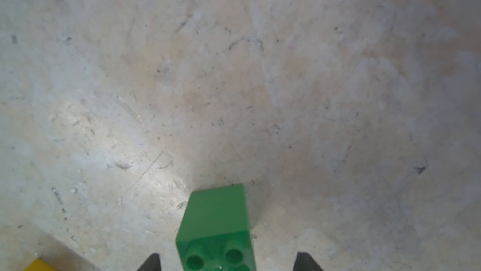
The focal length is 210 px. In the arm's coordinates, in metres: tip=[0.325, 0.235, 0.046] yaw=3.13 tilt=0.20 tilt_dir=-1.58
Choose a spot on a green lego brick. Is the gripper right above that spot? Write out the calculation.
Green lego brick: pixel (217, 241)
Where the gripper would land: (232, 257)
Error right in the picture ≈ -0.006 m
Error up in the picture ≈ 0.014 m
Picture right, in the arm's axes = (cos(yaw), sin(yaw)) = (cos(3.13), sin(3.13)) = (-1.000, 0.012)
Picture up, in the arm's axes = (-sin(yaw), cos(yaw)) = (-0.012, -1.000)
Move = error right × picture right + error up × picture up = -0.006 × (-1.000, 0.012) + 0.014 × (-0.012, -1.000) = (0.006, -0.014) m
New position = tip + move = (0.325, 0.235) + (0.006, -0.014) = (0.331, 0.221) m
Distance to move = √(0.006² + (-0.014)²) = 0.015 m
Lined up (within 0.02 m)? 0.015 < 0.02, so yes
